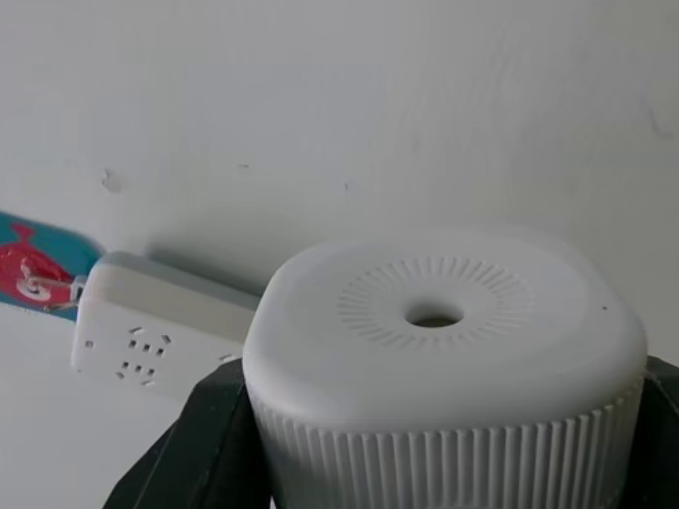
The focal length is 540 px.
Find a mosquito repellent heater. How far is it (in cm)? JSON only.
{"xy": [440, 420], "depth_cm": 6.3}
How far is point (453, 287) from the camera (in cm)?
8.8
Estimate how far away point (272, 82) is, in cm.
19.8
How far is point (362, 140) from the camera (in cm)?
21.2
